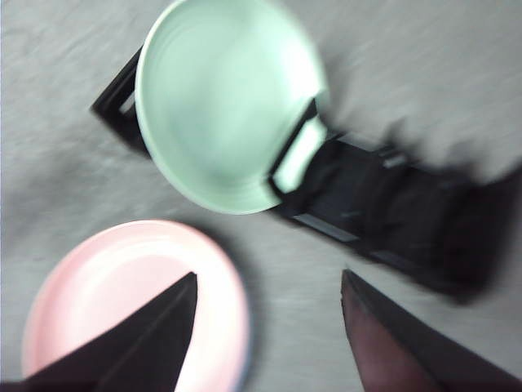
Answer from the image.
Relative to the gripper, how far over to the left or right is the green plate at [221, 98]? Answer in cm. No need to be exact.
4 centimetres left
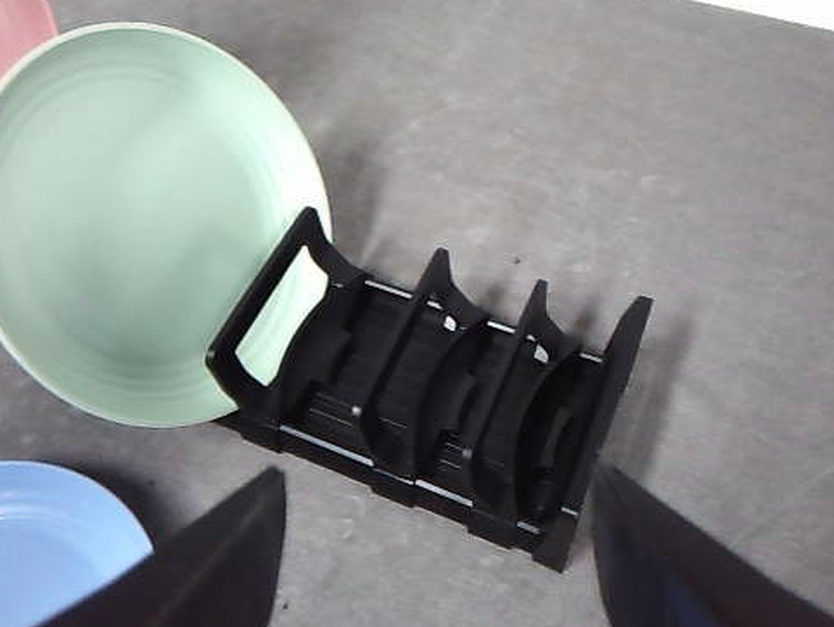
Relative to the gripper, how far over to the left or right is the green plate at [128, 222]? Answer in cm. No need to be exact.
16 centimetres left
